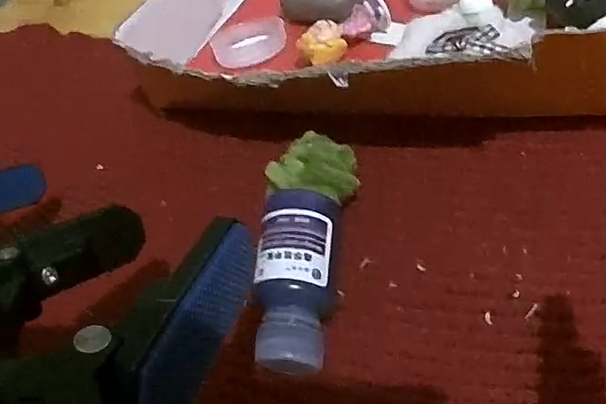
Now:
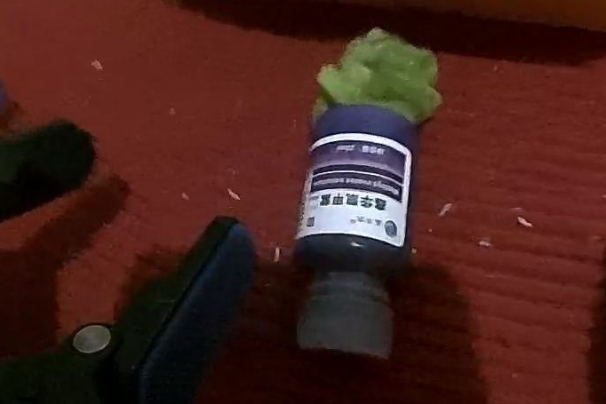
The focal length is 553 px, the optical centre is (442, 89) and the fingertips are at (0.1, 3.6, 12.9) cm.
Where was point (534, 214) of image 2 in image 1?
[431, 263]
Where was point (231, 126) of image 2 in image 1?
[207, 211]
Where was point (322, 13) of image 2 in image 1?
[272, 120]
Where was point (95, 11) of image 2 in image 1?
[93, 121]
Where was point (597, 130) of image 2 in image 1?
[484, 195]
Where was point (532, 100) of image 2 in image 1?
[432, 177]
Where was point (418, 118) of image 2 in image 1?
[341, 197]
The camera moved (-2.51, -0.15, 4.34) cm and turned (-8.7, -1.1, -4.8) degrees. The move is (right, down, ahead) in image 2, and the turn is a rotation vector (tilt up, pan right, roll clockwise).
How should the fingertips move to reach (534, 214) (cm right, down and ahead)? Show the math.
In image 1: (431, 263)
Lens distortion: small
With the camera's turn undone = (431, 263) rotated by (8.7, 1.1, 4.8) degrees = (431, 173)
Shift in x = 431 - 534 = -103 px
Pixels from centre = 431 - 442 = -11 px
Depth = (focal length · move right - pixels from centre · move ahead) / shift = (553 · (-2.51) - (-11) · 4.34) / (-103) = (-1388.03 - (-47.74)) / (-103) = -1340.29 / (-103) = 13.0 cm
Right of the camera = (x - centre x) · depth / focal length = (534 - 442) · 13.0 / 553 = 2.2 cm
Down from the camera = (y - centre y) · depth / focal length = (214 - 89) · 13.0 / 553 = 2.9 cm
Offset = (right, down, depth) - fingertips = (2.2, 2.9, 13.0) - (0.1, 3.6, 12.9) = (2.1, -0.7, 0.1) cm
If I closed now, would that point be between the fingertips? maybe
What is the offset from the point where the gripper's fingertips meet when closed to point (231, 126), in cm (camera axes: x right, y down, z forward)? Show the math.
In image 1: (207, 211)
Lens distortion: too large to triangulate
Estimated depth ≈ 15.5 cm
Right of the camera ≈ -6.2 cm
Down from the camera ≈ 1.1 cm
Offset = (right, down, depth) - fingertips = (-6.2, 1.1, 15.5) - (0.1, 3.6, 12.9) = (-6.3, -2.5, 2.6) cm
If I closed now, would that point be between the fingertips? no
